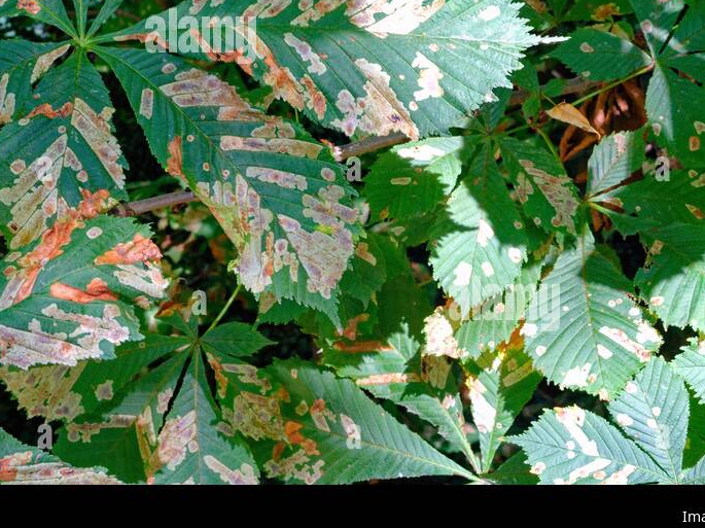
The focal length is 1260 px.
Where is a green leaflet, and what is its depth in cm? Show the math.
Position in the image: (360, 34)
Opposite edges: (124, 34), (533, 42)
Apparent span = √((533 - 124)² + (42 - 34)²) = 409 px
True span ≈ 16.5 cm
Depth = focal length · true span / apparent span = 1260 · 16.5 / 409 = 50.8 cm
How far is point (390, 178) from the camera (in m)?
0.614
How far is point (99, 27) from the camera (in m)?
0.571
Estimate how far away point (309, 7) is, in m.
0.517
